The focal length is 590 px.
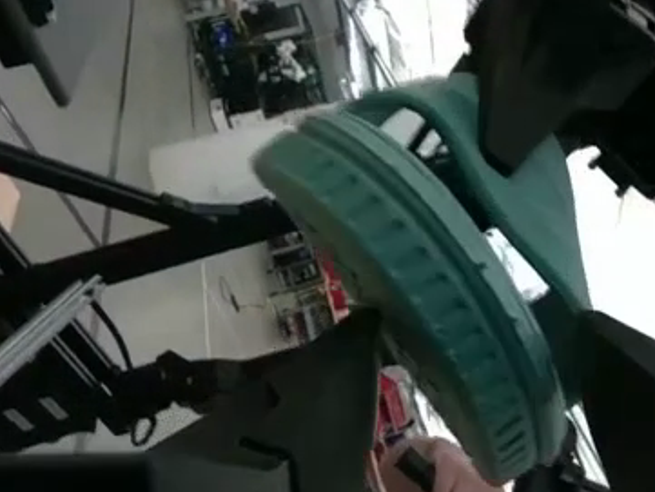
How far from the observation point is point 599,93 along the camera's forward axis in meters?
0.189

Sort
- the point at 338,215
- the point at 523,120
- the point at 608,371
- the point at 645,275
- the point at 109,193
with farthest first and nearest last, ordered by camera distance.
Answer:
the point at 645,275
the point at 109,193
the point at 523,120
the point at 338,215
the point at 608,371

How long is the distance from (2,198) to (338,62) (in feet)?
15.396

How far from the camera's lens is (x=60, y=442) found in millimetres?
810

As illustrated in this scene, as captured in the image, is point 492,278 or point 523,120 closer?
point 492,278

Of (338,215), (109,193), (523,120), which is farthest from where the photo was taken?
(109,193)

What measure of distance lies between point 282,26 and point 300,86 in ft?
1.682

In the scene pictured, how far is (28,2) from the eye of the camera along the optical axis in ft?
2.520

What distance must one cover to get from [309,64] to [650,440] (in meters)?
5.324

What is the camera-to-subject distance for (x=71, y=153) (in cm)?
318.4

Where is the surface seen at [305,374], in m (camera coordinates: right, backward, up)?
(-0.002, -0.079, -0.017)

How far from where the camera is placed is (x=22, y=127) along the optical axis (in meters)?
2.738

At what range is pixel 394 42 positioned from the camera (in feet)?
16.298

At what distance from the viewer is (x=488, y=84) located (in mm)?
171

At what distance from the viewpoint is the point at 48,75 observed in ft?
2.657

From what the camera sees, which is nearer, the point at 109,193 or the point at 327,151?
the point at 327,151

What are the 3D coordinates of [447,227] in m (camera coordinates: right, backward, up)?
(0.021, -0.100, 0.003)

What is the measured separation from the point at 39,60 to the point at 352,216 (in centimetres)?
81.1

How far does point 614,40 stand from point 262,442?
179 millimetres

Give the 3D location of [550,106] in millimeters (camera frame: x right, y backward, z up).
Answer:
(71, -178, 45)

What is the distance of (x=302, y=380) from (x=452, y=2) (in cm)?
512.2

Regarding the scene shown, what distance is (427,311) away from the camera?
0.100 m

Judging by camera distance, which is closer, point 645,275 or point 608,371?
point 608,371
